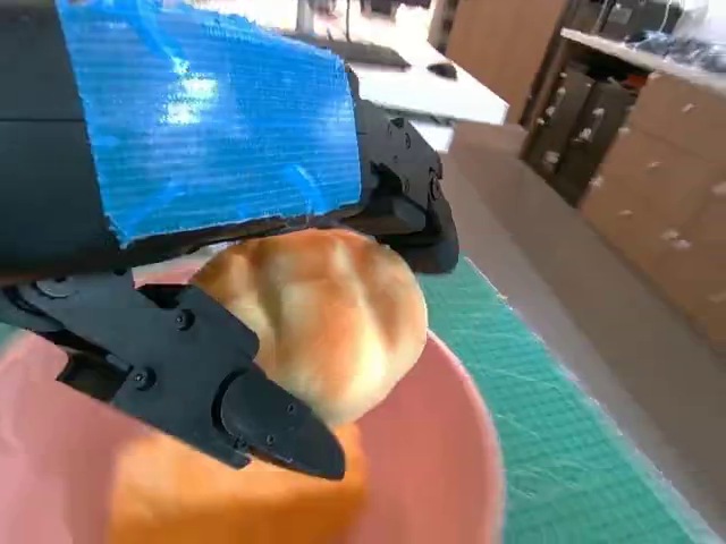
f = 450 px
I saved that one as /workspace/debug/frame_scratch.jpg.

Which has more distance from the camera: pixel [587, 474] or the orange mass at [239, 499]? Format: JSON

{"estimate": "pixel [587, 474]"}

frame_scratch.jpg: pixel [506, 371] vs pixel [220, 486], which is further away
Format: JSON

{"estimate": "pixel [506, 371]"}

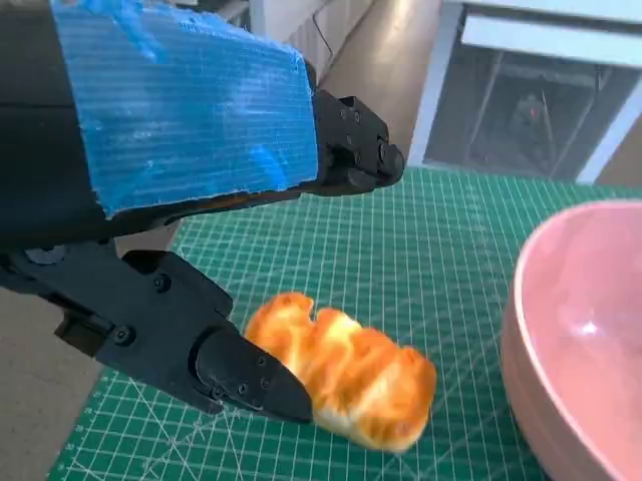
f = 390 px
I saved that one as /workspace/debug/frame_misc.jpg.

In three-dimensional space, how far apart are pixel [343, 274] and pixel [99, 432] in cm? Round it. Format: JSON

{"estimate_cm": 18}

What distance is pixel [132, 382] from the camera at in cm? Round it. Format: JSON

{"estimate_cm": 24}

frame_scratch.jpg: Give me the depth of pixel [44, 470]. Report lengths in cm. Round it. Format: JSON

{"estimate_cm": 16}

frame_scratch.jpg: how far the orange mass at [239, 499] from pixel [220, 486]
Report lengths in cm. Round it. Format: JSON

{"estimate_cm": 1}

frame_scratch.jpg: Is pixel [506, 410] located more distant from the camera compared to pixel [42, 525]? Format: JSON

{"estimate": true}

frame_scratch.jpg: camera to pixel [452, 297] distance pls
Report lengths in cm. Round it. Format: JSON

{"estimate_cm": 44}

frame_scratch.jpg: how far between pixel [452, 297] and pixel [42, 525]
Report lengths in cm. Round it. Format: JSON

{"estimate_cm": 35}

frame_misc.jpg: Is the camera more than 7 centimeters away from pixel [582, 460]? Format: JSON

{"estimate": true}

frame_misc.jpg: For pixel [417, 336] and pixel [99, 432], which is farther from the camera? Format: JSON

{"estimate": "pixel [417, 336]"}

